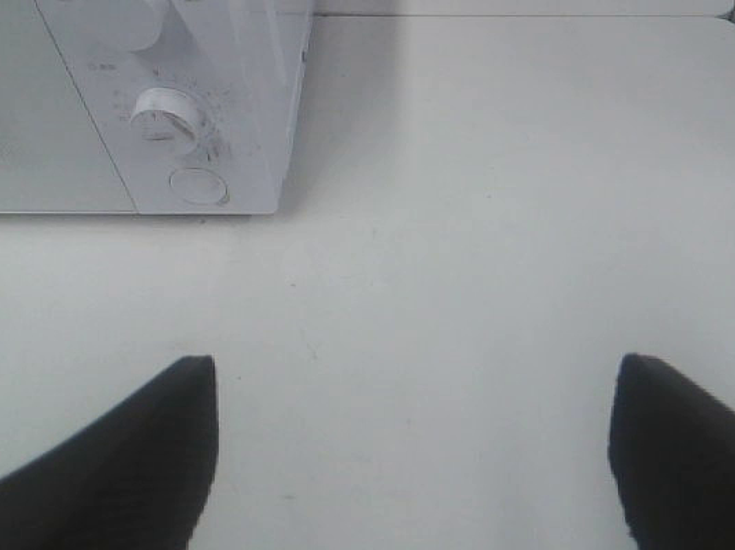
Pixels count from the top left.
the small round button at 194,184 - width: 0.03 meters
